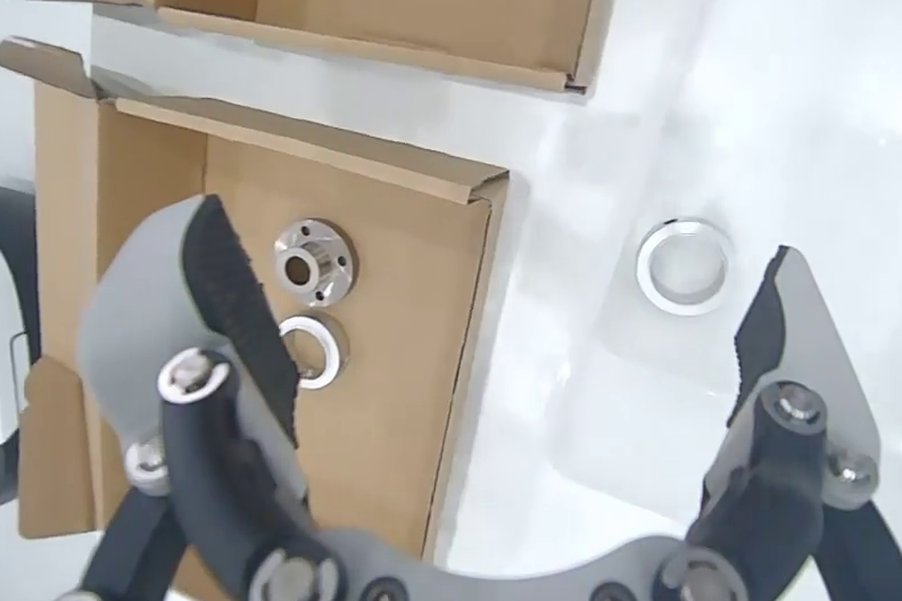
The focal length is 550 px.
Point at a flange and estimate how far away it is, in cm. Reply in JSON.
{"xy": [315, 264], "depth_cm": 32.0}
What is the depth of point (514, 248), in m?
0.307
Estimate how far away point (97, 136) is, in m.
0.294
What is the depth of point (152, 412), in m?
0.082
